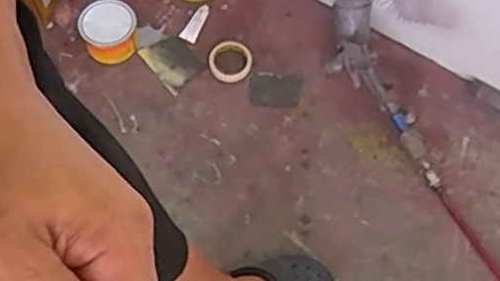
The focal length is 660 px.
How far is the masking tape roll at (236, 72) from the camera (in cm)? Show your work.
Edge pixels: (207, 61), (253, 61)
Physical span ≈ 10.6 cm
Apparent span = 253 − 207 = 46 px
Depth = focal length × physical span / apparent span = 660 × 10.6 / 46 = 152.1 cm
